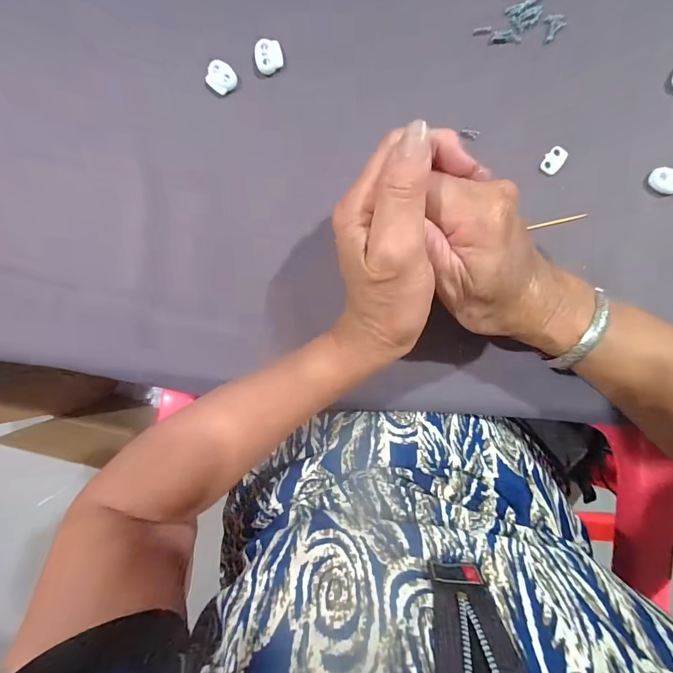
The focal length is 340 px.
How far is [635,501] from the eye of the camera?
291 mm

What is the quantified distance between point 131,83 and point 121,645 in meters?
0.586

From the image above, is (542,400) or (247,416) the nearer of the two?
(247,416)

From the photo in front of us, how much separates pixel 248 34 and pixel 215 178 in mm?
230

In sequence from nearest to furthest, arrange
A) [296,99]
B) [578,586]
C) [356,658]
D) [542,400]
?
[356,658] < [578,586] < [542,400] < [296,99]

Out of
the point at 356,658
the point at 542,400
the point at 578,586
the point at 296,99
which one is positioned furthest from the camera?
the point at 296,99

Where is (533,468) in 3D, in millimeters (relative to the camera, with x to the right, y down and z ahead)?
(157, 105, 273)

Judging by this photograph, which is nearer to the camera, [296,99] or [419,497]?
[419,497]

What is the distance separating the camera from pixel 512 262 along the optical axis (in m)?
0.175

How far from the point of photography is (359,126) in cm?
68.7

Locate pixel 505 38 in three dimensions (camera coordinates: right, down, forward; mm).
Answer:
(118, -207, 238)

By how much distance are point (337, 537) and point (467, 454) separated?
11.8 cm

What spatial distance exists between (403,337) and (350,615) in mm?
134

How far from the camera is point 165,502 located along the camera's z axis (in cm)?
22.2

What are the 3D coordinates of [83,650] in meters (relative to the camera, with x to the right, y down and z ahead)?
(-0.112, 0.140, 0.152)

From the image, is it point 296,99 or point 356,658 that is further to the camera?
point 296,99

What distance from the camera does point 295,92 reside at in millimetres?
621

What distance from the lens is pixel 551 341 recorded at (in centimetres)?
20.1

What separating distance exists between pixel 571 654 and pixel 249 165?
696 mm

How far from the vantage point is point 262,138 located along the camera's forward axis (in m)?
0.621

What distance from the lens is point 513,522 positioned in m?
0.219

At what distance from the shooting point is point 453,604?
16.5 cm

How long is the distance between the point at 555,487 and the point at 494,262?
0.718 ft
